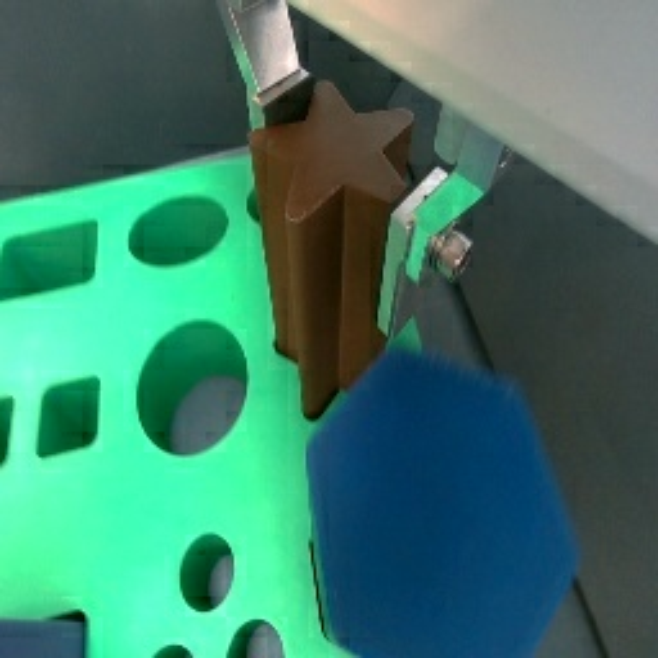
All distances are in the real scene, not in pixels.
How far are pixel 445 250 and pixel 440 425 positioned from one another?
0.037 meters

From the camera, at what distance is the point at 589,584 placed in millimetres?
199

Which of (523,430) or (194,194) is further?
(194,194)

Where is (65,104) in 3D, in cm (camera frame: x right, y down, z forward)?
(-17.9, -11.8, 27.7)

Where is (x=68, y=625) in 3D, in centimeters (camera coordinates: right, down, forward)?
(-9.3, 8.2, 14.6)

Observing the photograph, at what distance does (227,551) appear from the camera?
0.197 m

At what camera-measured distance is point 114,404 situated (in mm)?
188

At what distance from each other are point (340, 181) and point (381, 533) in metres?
0.071

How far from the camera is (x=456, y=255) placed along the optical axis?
100 millimetres

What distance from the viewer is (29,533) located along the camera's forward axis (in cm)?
16.6

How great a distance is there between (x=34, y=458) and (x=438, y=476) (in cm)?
18.3

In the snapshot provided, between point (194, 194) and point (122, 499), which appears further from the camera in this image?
point (194, 194)

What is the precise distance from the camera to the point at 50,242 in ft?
0.772

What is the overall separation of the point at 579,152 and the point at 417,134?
0.881ft

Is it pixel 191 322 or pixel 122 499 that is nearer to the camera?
pixel 122 499

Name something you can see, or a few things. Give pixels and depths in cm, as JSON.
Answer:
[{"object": "board", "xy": [104, 335], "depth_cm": 20.1}, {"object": "blue hexagonal column", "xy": [435, 528], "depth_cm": 7.1}]

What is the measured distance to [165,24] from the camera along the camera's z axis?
0.263 meters

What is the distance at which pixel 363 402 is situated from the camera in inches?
3.18
